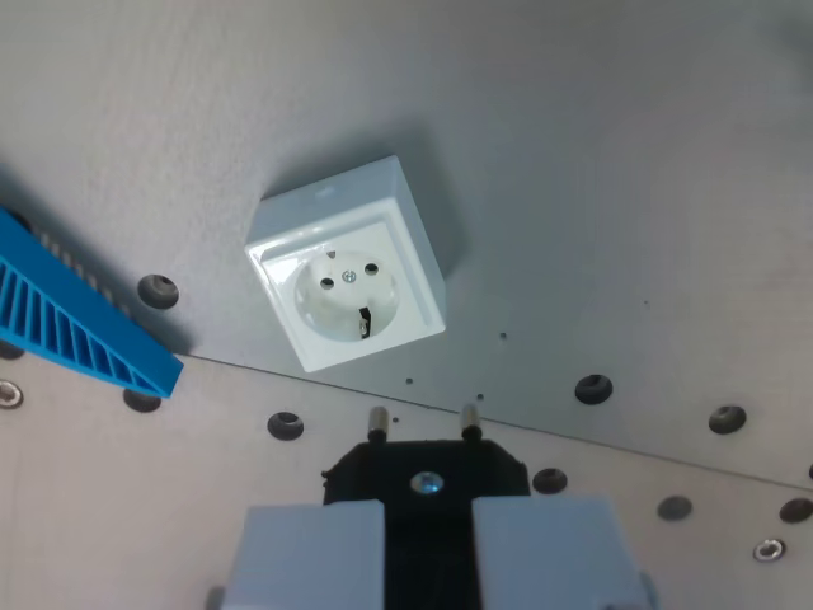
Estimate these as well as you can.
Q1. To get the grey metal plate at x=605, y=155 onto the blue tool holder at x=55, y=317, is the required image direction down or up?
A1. down

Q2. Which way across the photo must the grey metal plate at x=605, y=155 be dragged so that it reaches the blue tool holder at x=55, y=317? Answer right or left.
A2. left

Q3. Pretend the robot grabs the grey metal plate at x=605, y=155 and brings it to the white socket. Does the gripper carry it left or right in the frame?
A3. left

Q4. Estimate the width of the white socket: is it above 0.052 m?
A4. yes

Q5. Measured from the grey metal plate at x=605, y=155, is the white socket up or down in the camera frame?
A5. down

